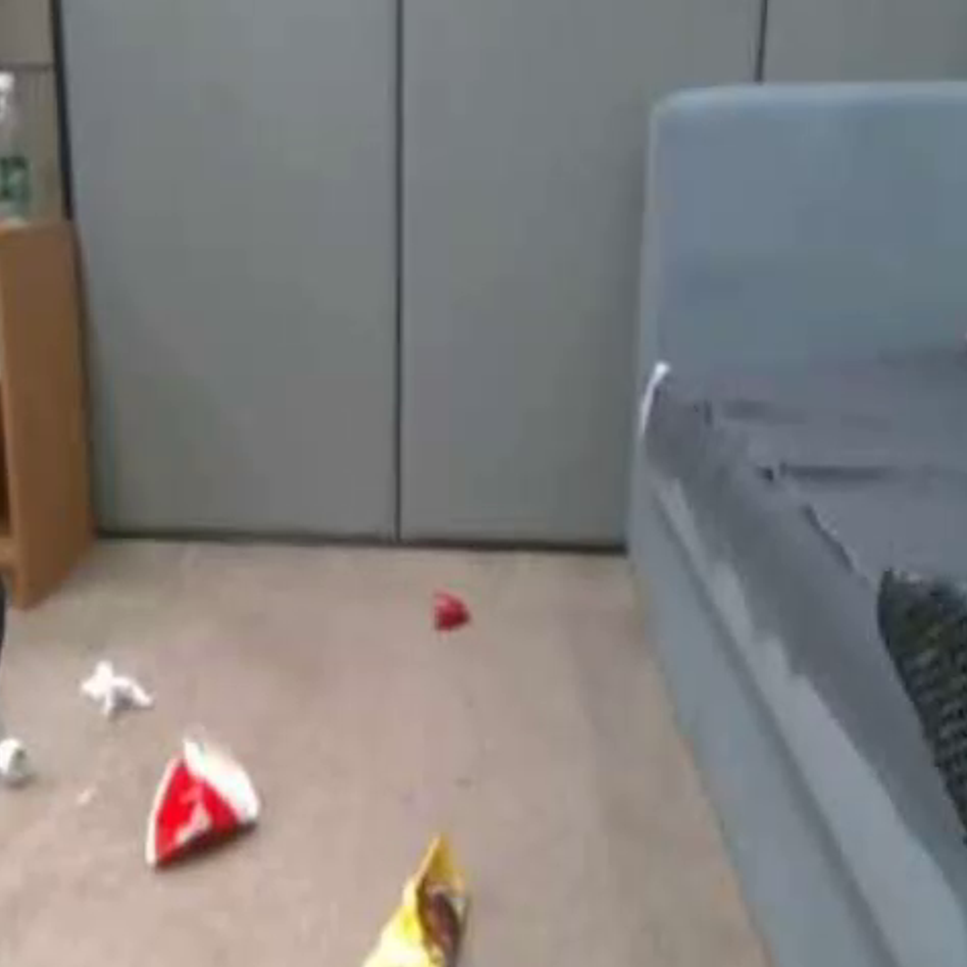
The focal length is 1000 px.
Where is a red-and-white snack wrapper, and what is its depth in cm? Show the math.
Pixel: (198, 802)
Endpoints: (150, 814), (247, 772)
Size in the image = √((247 - 150)² + (814 - 772)²) = 106 px
Real size ≈ 10.5 cm
Depth = focal length × real size / size in the image = 1000 × 10.5 / 106 = 99.1 cm
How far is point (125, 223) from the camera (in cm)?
161.7
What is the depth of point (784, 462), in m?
0.862
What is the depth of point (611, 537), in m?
1.655
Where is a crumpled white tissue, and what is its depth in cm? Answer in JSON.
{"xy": [115, 688], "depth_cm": 123.4}
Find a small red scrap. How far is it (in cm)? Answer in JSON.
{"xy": [447, 613], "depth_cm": 140.4}
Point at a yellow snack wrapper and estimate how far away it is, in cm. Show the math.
Pixel: (413, 935)
Endpoints: (386, 921), (457, 961)
Size in the image = √((457 - 386)² + (961 - 921)²) = 81 px
Real size ≈ 6.3 cm
Depth = focal length × real size / size in the image = 1000 × 6.3 / 81 = 77.8 cm
